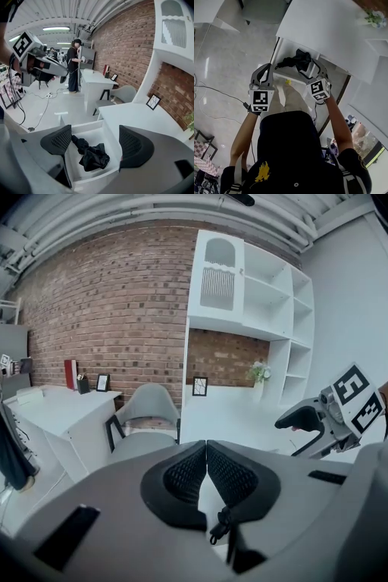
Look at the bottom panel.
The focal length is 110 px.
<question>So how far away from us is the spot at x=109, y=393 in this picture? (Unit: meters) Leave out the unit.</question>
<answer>0.832</answer>
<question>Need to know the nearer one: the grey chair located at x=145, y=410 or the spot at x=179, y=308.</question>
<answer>spot at x=179, y=308</answer>
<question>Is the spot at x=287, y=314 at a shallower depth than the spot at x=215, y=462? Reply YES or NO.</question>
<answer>NO</answer>
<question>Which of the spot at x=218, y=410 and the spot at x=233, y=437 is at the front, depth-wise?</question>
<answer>spot at x=233, y=437</answer>
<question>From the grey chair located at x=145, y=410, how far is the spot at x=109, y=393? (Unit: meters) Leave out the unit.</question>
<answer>0.319</answer>
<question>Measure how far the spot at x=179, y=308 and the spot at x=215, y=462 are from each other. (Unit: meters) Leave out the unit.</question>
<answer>0.972</answer>
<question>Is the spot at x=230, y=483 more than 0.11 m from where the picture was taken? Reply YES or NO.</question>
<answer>NO</answer>
